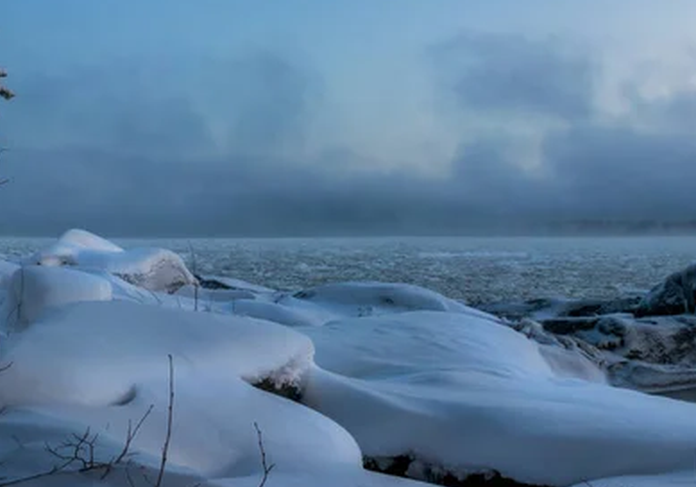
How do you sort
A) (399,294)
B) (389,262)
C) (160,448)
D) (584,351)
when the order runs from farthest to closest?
(389,262) → (399,294) → (584,351) → (160,448)

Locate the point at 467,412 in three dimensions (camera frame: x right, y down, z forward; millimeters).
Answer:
(1502, 2136, 8982)

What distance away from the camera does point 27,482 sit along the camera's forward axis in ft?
14.2

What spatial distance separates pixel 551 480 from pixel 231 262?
56.7 metres

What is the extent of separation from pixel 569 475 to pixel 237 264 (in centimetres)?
5276

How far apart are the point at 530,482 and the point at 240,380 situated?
11.5 feet

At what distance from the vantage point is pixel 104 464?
14.7 feet

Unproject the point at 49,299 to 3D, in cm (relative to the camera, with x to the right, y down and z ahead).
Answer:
(-473, 89, 1089)

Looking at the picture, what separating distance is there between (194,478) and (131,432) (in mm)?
1518

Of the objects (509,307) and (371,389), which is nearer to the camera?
(371,389)

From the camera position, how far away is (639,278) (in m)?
47.5

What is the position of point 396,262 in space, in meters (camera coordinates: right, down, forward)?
(4.62, 1.86, 69.01)

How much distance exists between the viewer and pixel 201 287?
26736 mm

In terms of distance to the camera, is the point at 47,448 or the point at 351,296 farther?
the point at 351,296

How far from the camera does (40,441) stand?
5.03m

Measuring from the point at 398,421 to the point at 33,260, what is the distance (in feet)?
63.5

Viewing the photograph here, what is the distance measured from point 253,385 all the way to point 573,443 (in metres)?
3.79

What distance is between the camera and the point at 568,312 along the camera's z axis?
84.3 ft

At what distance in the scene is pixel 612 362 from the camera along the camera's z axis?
17995mm

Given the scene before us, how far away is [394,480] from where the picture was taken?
6.21 m

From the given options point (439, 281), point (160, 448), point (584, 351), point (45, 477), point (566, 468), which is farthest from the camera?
point (439, 281)

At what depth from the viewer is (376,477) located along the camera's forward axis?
610 cm

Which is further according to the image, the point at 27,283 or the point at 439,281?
the point at 439,281
